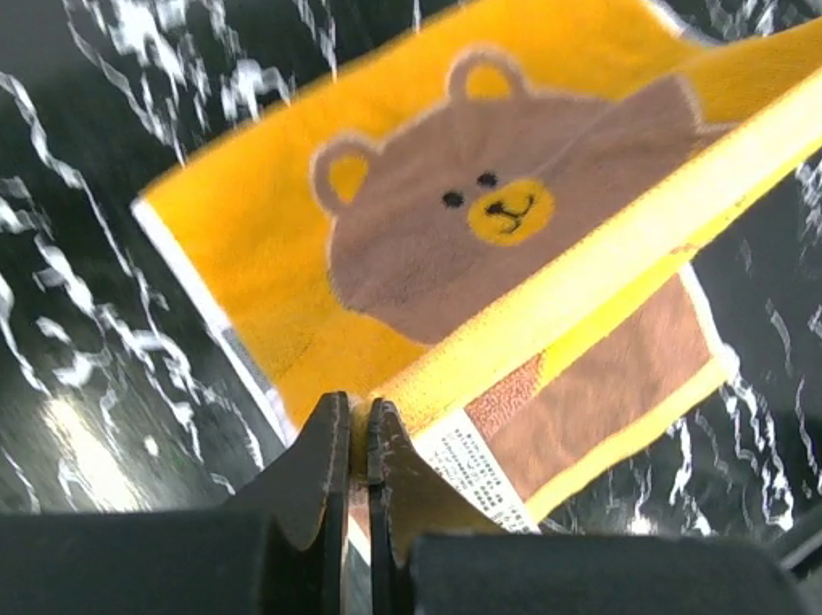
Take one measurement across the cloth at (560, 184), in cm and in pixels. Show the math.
Real size ~ 26.8 cm
Endpoints: (446, 12), (702, 397)
Size in pixels = sqrt((702 - 446)**2 + (397 - 12)**2) = 462 px
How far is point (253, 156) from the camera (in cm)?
29.1
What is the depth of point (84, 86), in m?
0.272
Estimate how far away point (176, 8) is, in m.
0.279
